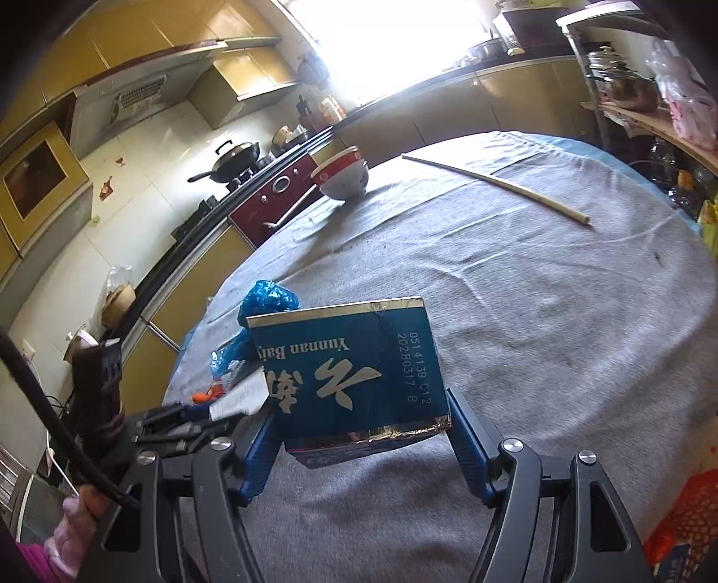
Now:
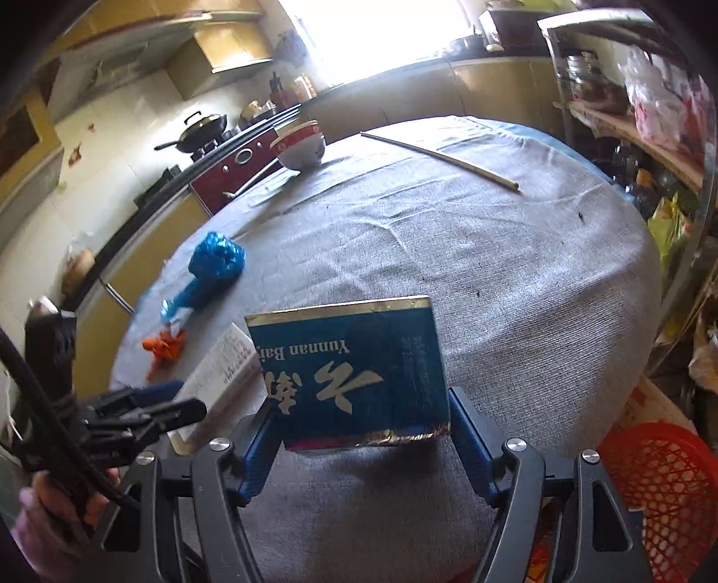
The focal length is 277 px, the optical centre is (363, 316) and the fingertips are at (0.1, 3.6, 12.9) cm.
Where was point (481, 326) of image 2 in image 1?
[575, 404]
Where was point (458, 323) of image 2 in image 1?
[551, 400]
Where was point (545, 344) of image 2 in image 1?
[634, 420]
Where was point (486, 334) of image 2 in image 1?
[581, 414]
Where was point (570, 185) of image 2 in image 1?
[641, 217]
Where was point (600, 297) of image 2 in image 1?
[683, 361]
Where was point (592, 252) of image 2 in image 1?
[673, 304]
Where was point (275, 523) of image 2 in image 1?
out of view
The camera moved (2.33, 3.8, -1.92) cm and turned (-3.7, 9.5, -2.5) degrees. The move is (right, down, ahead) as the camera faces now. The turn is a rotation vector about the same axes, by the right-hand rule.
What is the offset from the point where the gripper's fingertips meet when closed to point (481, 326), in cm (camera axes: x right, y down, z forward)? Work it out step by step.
In image 1: (575, 404)
Lens distortion: too large to triangulate
Depth by eye ≈ 15.0 cm
Right of the camera ≈ 6.8 cm
Down from the camera ≈ 0.6 cm
From the fingertips = (right, down, depth) − fingertips = (6.8, 0.6, 15.0) − (0.1, 3.6, 12.9) = (6.7, -3.0, 2.1) cm
Between the fingers? no
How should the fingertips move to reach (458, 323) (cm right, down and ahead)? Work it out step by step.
In image 1: (551, 400)
Lens distortion: too large to triangulate
Depth by eye ≈ 15.9 cm
Right of the camera ≈ 5.7 cm
Down from the camera ≈ 0.4 cm
From the fingertips = (right, down, depth) − fingertips = (5.7, 0.4, 15.9) − (0.1, 3.6, 12.9) = (5.6, -3.2, 3.0) cm
Between the fingers? no
